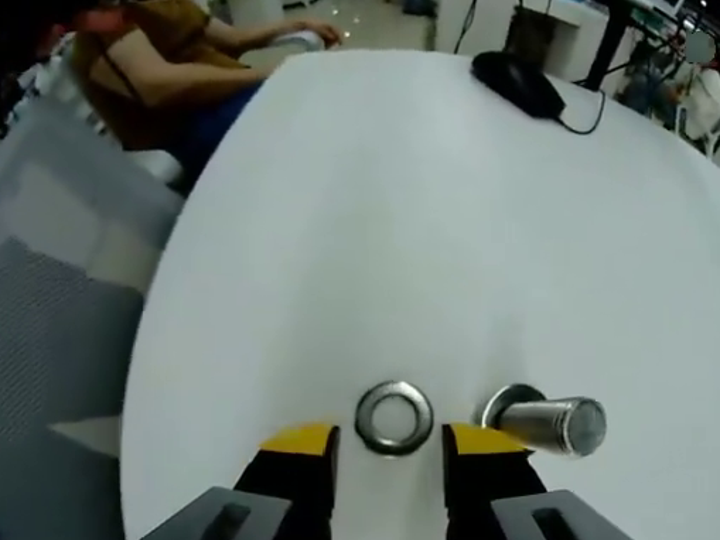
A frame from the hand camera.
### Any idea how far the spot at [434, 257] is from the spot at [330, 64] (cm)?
Approx. 27.3 cm

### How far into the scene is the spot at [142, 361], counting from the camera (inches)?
Approx. 5.9 in

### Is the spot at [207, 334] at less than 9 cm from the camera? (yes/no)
No

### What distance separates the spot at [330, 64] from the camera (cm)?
Approx. 28.5 cm

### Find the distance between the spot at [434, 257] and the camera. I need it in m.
Approx. 0.161 m

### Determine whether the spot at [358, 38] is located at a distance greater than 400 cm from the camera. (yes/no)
No

